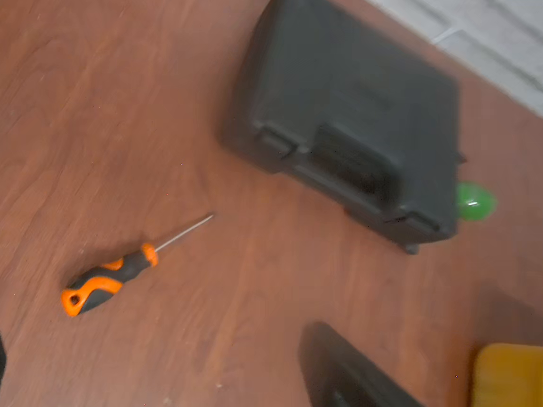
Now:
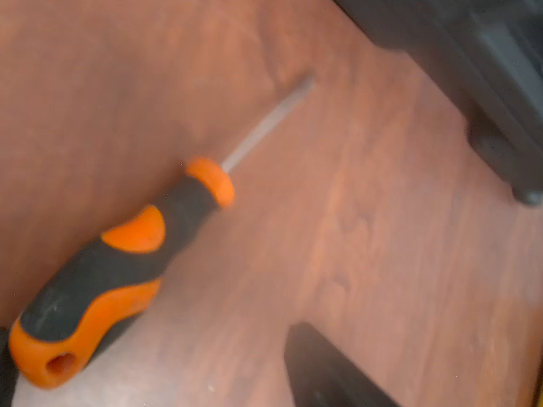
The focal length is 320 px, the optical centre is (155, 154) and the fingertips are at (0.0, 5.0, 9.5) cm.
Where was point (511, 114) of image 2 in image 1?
[340, 199]
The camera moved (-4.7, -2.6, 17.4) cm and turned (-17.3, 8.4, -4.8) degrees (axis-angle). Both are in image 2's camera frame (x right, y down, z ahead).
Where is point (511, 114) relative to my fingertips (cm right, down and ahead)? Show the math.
In image 1: (340, 199)
Lens distortion: small
Without the rotation = (340, 199) rotated by (17.3, -8.4, 4.8) degrees = (281, 114)
Parallax in x = 281 - 511 = -230 px
Pixels from centre = 281 - 155 = 126 px
Depth = (focal length * move right - pixels from centre * move ahead) / parallax = (320 * (-4.7) - 126 * 17.4) / (-230) = (-1504 - 2192.4) / (-230) = -3696.4 / (-230) = 16.1 cm
Right of the camera = (x - centre x) * depth / focal length = (511 - 155) * 16.1 / 320 = 17.9 cm
Down from the camera = (y - centre y) * depth / focal length = (114 - 154) * 16.1 / 320 = -2.0 cm
From the fingertips = (right, down, depth) - fingertips = (17.9, -2.0, 16.1) - (0.0, 5.0, 9.5) = (17.9, -7.0, 6.6) cm
Would the fingertips close on that exact spot? no
